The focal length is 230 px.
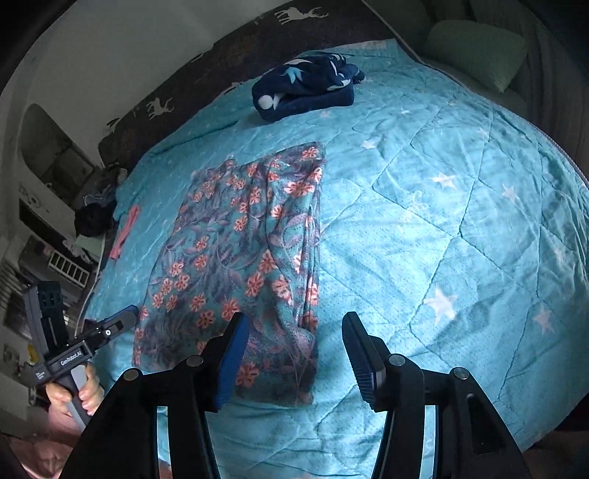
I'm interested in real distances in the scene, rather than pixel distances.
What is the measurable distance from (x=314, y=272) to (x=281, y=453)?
138 millimetres

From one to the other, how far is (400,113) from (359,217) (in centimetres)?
24.1

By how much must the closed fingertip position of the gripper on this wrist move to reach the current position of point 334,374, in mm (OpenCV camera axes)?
(24, 39, 5)

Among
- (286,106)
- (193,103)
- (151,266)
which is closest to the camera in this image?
(151,266)

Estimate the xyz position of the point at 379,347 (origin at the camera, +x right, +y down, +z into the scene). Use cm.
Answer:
(3.4, 3.6, 8.3)

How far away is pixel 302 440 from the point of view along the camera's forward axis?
11.7 cm

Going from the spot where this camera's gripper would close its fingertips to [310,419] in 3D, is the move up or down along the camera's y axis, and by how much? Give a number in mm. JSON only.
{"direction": "down", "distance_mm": 70}

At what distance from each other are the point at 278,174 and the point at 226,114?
75.6 centimetres

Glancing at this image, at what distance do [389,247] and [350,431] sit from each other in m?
0.14

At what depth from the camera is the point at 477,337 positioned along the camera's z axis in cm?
10.9

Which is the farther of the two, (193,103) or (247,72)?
(193,103)

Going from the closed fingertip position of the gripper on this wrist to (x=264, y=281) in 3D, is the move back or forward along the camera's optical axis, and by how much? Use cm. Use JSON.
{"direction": "forward", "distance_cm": 2.8}

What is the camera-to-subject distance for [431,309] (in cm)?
13.5

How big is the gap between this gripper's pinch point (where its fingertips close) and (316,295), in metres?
0.04

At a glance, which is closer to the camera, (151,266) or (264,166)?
(264,166)

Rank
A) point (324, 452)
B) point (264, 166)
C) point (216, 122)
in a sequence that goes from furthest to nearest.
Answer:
point (216, 122), point (264, 166), point (324, 452)

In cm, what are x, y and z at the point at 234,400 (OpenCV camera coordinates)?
(-4.8, 11.0, 14.8)

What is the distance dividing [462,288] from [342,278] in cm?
9.4

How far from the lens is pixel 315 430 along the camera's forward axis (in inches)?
4.66

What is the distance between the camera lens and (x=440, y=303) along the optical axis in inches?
5.29

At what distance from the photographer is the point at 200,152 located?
53.5 cm

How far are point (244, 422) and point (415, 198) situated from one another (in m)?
0.24

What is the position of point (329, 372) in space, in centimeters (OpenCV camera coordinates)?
(2.2, 7.5, 13.6)

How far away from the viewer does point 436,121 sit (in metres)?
0.24

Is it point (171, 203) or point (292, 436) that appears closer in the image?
point (292, 436)

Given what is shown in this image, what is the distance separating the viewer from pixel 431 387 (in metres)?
0.06

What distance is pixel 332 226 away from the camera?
19.8 cm
